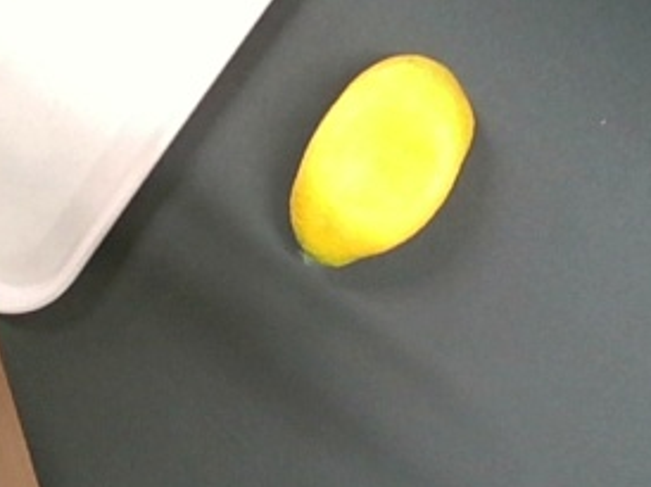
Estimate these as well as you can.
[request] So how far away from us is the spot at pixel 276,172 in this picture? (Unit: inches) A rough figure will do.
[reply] 15
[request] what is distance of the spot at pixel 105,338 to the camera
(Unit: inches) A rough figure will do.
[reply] 15
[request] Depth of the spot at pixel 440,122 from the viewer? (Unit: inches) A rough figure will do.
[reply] 13
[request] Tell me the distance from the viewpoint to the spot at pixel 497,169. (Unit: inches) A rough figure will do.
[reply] 15
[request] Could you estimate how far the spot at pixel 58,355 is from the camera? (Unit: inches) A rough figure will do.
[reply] 16
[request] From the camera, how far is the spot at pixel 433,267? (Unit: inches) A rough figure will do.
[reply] 15
